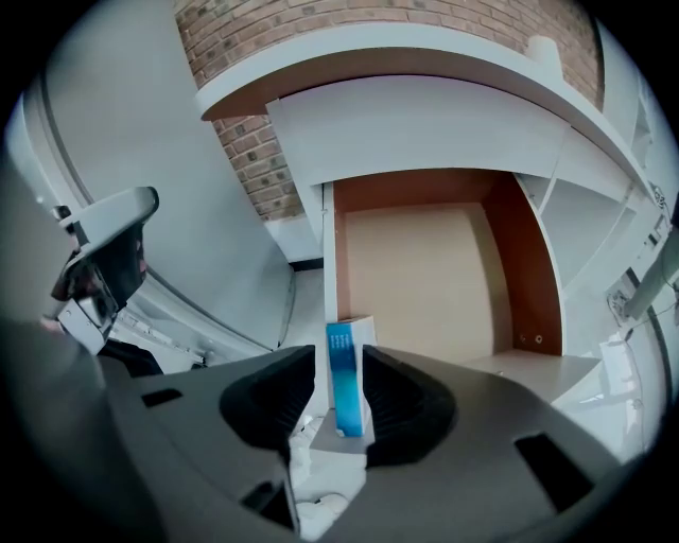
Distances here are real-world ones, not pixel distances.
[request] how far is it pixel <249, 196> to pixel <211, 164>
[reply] roughly 26.5 centimetres
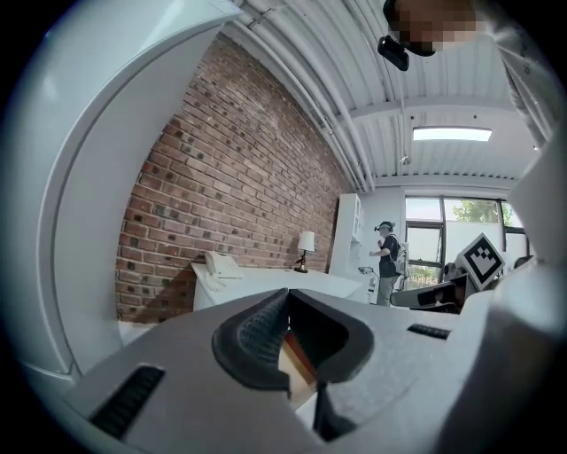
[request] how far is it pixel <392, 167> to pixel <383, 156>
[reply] roughly 43.8 centimetres
